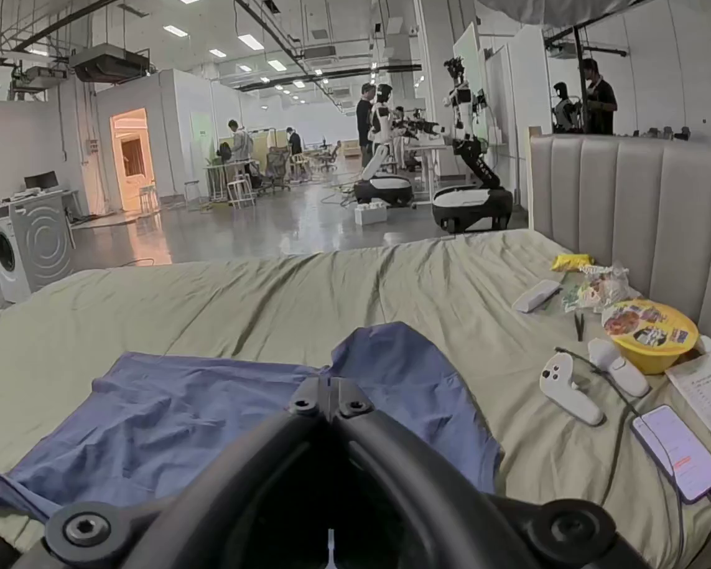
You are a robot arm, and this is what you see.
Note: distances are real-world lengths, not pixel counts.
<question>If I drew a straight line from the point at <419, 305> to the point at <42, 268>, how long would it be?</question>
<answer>roughly 288.3 cm</answer>
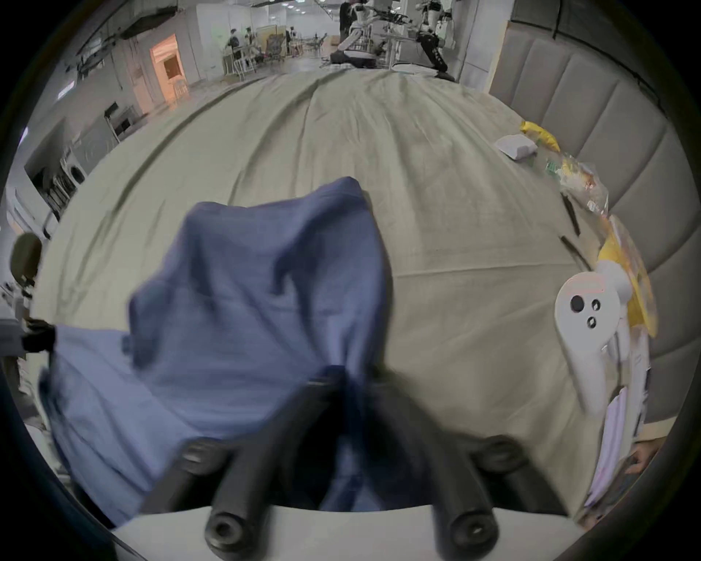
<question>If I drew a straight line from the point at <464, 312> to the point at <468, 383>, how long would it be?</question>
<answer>roughly 4.4 cm</answer>
